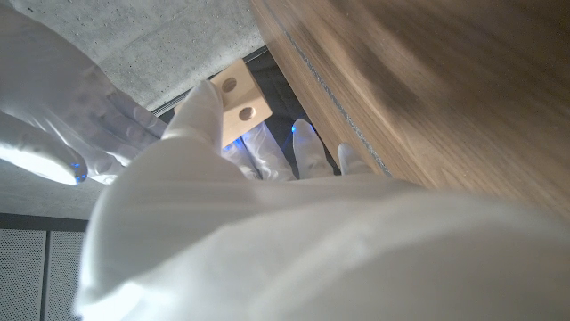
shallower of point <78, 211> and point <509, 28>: Point <509, 28>.
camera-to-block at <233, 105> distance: 13 cm.
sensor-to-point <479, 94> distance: 11 cm.
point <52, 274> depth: 111 cm.
